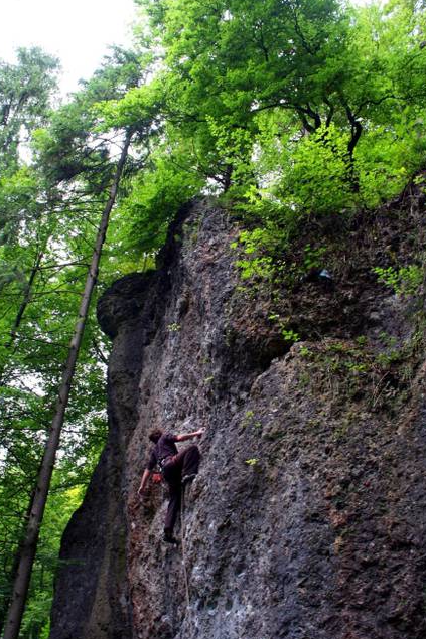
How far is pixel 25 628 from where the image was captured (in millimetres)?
16384

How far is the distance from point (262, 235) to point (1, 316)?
9.21 metres

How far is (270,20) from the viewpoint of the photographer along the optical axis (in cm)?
1208

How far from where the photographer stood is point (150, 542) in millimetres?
11572

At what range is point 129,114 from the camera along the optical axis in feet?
46.1

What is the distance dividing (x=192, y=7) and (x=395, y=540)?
37.6 feet

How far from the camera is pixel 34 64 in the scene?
18.6m

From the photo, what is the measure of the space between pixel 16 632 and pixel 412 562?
797 centimetres

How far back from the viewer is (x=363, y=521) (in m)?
6.49

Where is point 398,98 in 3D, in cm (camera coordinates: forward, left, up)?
(1134, -351, 419)

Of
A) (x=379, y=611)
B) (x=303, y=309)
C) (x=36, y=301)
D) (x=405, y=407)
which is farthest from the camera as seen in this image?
(x=36, y=301)

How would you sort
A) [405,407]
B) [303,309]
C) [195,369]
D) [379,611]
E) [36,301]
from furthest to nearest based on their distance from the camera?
[36,301] → [195,369] → [303,309] → [405,407] → [379,611]

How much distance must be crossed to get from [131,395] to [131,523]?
3368mm

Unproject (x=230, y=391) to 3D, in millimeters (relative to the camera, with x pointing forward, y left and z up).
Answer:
(9689, -282, -1197)

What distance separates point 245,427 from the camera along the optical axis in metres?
8.74

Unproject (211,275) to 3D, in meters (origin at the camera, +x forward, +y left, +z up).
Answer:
(11.20, 0.02, 0.84)

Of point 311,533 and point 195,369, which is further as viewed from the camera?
point 195,369

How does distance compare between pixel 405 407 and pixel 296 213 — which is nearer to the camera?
pixel 405 407

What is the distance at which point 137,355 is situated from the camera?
15350mm

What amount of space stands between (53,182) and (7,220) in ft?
5.61

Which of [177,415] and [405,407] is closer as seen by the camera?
[405,407]

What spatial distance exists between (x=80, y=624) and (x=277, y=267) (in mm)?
9157

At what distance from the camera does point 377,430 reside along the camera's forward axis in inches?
284
